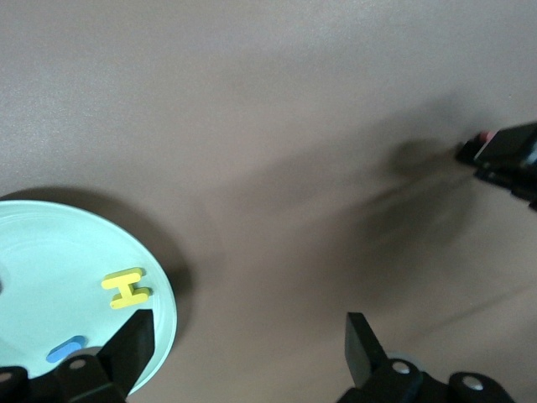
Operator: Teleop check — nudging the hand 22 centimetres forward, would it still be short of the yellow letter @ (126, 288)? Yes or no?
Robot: no
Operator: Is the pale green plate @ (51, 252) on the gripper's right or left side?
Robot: left
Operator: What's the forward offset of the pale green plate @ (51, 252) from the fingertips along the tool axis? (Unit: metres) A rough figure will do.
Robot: 0.09 metres
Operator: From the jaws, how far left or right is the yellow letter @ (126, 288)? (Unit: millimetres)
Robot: 110 millimetres left
